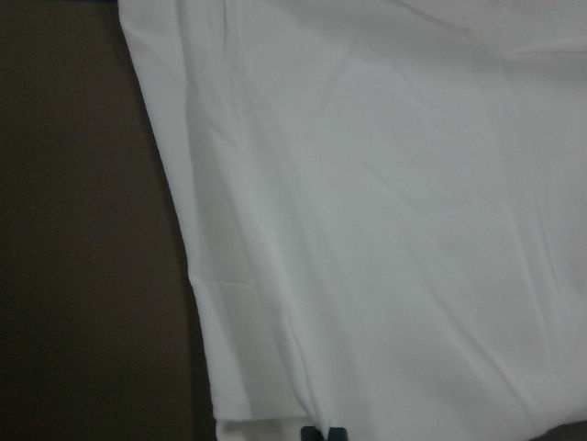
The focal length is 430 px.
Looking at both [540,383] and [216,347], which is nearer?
[216,347]

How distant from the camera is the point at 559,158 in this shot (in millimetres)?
257

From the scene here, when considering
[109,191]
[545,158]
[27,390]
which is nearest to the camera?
[27,390]

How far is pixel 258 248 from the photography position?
205 mm

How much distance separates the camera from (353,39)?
0.819 feet

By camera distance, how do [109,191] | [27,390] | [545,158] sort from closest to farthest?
1. [27,390]
2. [109,191]
3. [545,158]

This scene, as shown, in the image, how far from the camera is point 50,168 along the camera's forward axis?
0.670 ft

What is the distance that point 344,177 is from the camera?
9.04 inches

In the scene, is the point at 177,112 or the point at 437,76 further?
the point at 437,76

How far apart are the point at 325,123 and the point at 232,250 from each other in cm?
8.8

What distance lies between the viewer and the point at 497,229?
0.236 m

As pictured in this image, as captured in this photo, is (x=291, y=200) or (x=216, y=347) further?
(x=291, y=200)

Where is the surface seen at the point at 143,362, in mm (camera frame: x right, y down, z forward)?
(-67, 62, 190)

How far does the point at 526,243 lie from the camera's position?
0.236m

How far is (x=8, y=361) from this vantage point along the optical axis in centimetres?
18.2

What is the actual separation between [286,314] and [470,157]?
5.54 inches

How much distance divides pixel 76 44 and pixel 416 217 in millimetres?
202

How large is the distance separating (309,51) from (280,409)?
0.189 meters

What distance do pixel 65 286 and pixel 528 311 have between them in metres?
0.232

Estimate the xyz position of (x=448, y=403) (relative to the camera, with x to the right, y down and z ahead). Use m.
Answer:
(0.076, 0.088, 0.209)

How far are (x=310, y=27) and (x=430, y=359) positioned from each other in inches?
7.61

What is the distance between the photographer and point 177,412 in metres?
0.187

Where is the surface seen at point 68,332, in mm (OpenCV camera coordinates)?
(-100, 48, 189)
